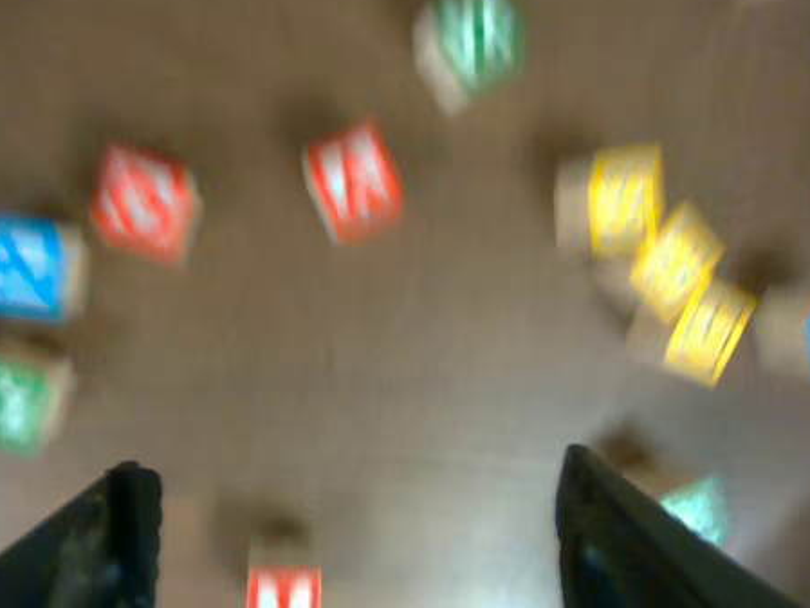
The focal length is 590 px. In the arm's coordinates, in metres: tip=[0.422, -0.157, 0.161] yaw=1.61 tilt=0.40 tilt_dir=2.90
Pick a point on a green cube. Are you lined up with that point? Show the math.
Green cube: pixel (18, 376)
Spot straight below the gripper: (291, 333)
Gap right in the image ~ -0.105 m
Gap up in the image ~ -0.011 m
Image right, in the arm's axes = (cos(yaw), sin(yaw)) = (cos(1.61), sin(1.61)) = (-0.039, 0.999)
Image up, in the arm's axes = (-sin(yaw), cos(yaw)) = (-0.999, -0.039)
Move = gap right * image right + gap up * image up = -0.105 * (-0.039, 0.999) + (-0.011) * (-0.999, -0.039) = (0.015, -0.104) m
Target = tip + move = (0.422, -0.157) + (0.015, -0.104) = (0.437, -0.261) m
Distance to move = sqrt(0.015**2 + (-0.104)**2) = 0.105 m
Lined up (within 0.02 m)? 0.105 >= 0.02, so no
